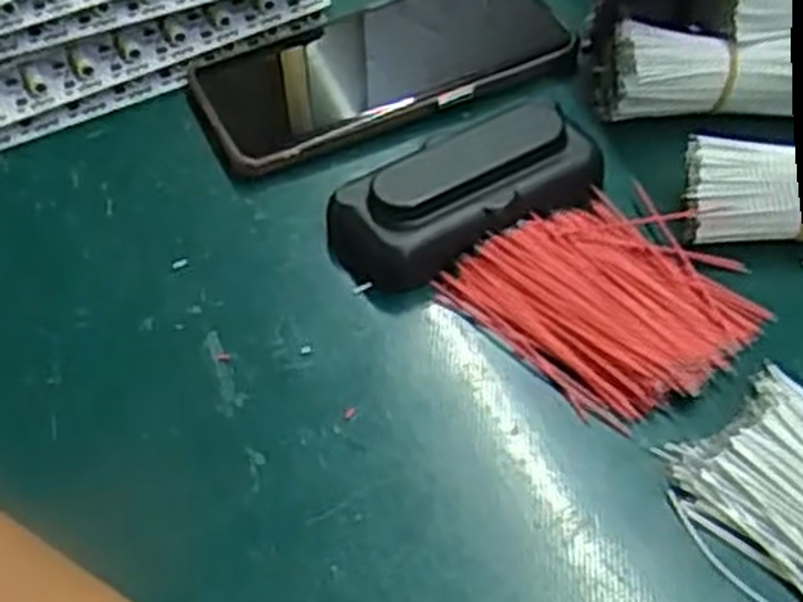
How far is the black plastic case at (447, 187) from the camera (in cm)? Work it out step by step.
Opposite edges: (331, 259), (586, 132)
Physical span ~ 11.0 cm
Apparent span = sqrt((586 - 331)**2 + (259 - 132)**2) = 285 px
Focal length ~ 1000 px
Depth = focal length * physical span / apparent span = 1000 * 11.0 / 285 = 38.6 cm
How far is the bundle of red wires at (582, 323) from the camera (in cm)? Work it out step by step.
Opposite edges: (502, 230), (702, 389)
Physical span ~ 9.3 cm
Apparent span = sqrt((702 - 502)**2 + (389 - 230)**2) = 256 px
Depth = focal length * physical span / apparent span = 1000 * 9.3 / 256 = 36.3 cm
